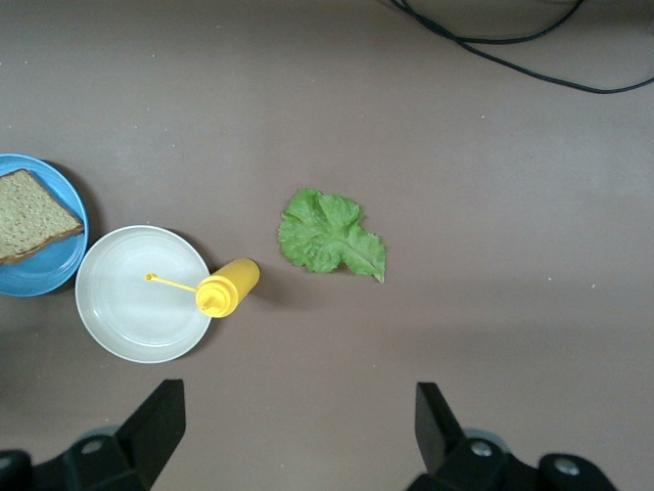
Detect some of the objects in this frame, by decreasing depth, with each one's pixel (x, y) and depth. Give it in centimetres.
white plate: [134, 318], 57.7 cm
blue plate: [47, 270], 56.5 cm
green lettuce leaf: [320, 232], 55.1 cm
bread slice: [32, 219], 52.2 cm
yellow squeeze bottle: [218, 295], 42.1 cm

